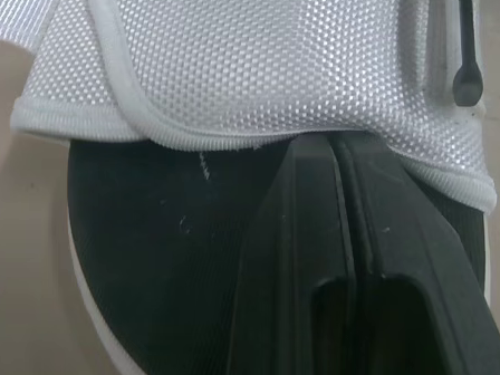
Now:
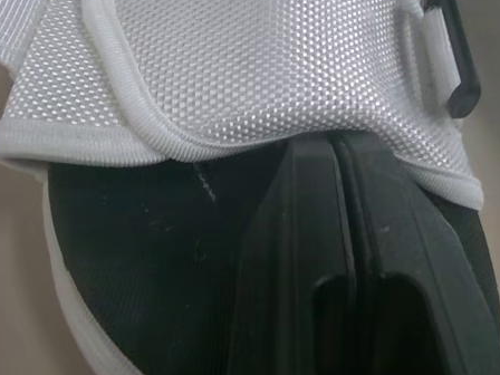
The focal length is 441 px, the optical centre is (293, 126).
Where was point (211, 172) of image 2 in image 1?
moved
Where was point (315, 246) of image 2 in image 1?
on the gripper
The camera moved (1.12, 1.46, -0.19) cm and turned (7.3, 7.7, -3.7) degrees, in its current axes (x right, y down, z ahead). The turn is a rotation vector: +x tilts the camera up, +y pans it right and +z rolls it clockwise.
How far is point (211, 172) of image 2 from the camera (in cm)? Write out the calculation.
In image 1: it moved, so can't triangulate
Estimated depth ≈ 8.9 cm
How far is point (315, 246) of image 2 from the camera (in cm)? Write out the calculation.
In image 1: it moves with the camera, so can't triangulate
Estimated depth ≈ 5.7 cm
